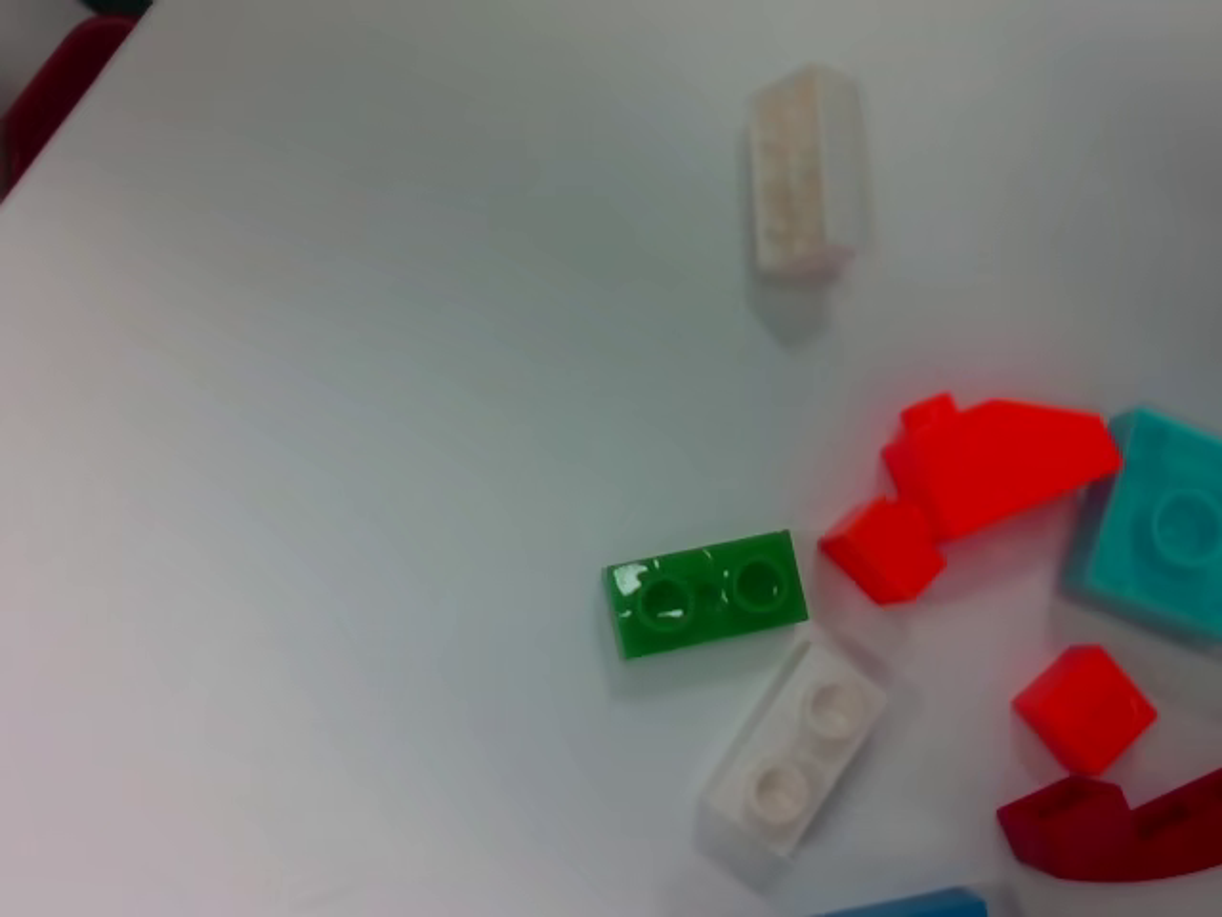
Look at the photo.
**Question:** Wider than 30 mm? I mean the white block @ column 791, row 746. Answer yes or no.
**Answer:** no

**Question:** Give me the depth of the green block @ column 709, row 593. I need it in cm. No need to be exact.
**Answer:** 19 cm

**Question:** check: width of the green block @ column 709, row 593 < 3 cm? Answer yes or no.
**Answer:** yes

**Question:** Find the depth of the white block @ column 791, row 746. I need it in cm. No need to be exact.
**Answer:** 18 cm

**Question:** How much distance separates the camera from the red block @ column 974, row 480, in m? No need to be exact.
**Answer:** 0.19 m

